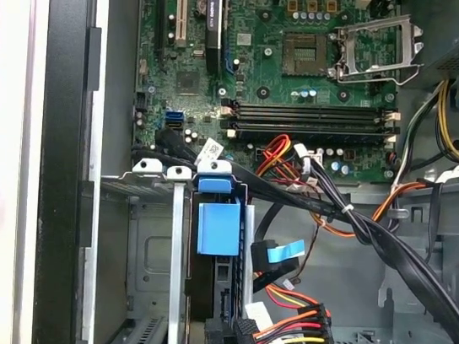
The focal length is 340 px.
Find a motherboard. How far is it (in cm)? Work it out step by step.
Position in the image: (234, 72)
Edges: (137, 91), (396, 91)
Size in pixels = 396 − 137 = 259 px
Actual size ≈ 24.3 cm
Depth = focal length × actual size ÷ size in pixels = 340 × 24.3 ÷ 259 = 31.9 cm
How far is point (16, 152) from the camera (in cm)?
33.5
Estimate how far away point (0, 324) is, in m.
0.33
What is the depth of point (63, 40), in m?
0.16
